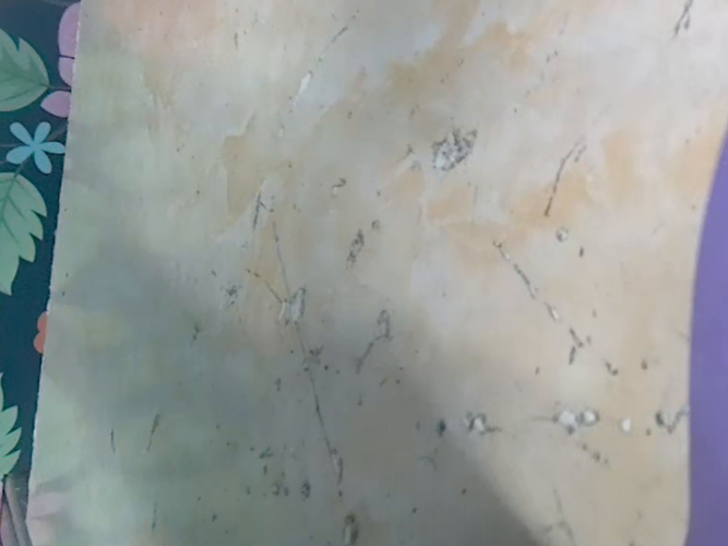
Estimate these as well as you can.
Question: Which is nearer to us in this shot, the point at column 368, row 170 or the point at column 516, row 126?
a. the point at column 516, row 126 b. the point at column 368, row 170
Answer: a.

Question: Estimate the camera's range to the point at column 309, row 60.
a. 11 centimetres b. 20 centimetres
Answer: b.

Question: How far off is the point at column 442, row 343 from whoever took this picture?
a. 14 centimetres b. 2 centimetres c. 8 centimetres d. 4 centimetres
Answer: a.

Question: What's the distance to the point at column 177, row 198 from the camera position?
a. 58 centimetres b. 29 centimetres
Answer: b.

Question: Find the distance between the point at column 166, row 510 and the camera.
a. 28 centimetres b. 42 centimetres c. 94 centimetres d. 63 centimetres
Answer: a.

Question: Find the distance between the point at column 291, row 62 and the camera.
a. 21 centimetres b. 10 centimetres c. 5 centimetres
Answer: a.

